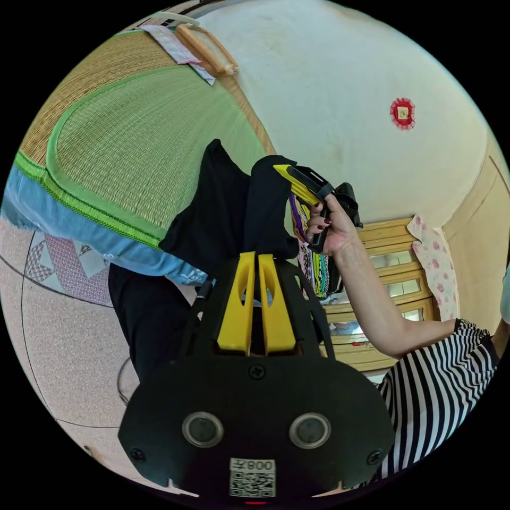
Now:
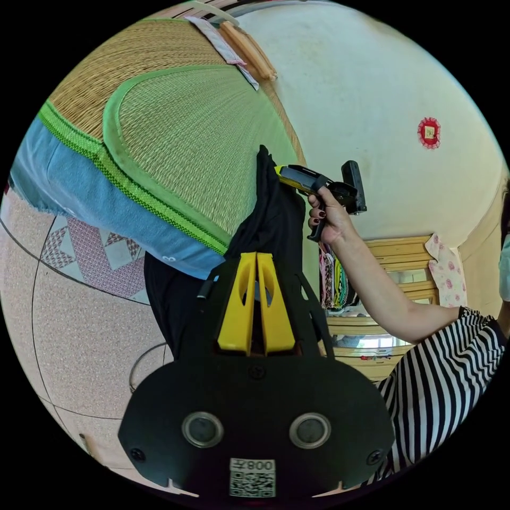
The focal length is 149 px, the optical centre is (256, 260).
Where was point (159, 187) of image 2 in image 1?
[85, 192]
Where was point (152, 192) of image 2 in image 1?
[79, 197]
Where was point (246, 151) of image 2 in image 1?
[186, 144]
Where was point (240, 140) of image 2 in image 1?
[179, 135]
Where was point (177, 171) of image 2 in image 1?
[101, 175]
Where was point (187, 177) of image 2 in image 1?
[111, 179]
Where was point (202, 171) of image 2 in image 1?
[126, 171]
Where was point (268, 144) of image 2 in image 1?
[221, 137]
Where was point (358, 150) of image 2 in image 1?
[328, 137]
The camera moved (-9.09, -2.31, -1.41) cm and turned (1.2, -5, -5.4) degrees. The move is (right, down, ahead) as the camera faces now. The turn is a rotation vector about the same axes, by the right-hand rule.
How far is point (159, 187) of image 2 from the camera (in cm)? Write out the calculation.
In image 1: (85, 192)
Lens distortion: too large to triangulate
Depth by eye ≈ 12.9 cm
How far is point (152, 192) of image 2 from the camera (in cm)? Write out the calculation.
In image 1: (79, 197)
Lens distortion: too large to triangulate
Depth by eye ≈ 12.3 cm
